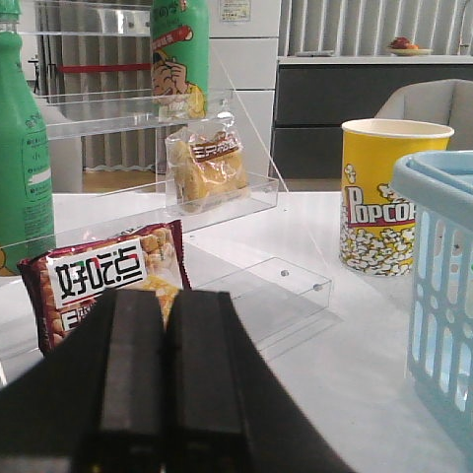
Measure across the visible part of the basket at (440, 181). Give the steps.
Physical size ~ 20.4 cm
Opposite edges: (436, 152), (436, 417)
Apparent size = 417 - 152 = 265 px
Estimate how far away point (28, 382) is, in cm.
7.7
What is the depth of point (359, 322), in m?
0.499
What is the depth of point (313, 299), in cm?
53.9
